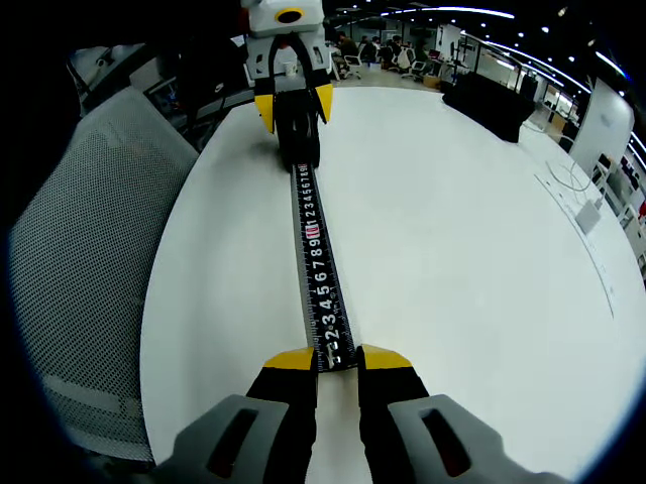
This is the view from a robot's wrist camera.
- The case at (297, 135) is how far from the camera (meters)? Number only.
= 0.196
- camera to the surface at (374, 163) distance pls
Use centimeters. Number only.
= 23.3
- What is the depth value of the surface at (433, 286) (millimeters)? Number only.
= 144
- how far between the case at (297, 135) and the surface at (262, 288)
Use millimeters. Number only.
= 153
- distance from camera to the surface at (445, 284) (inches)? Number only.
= 5.7
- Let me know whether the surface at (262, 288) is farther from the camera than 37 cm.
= No
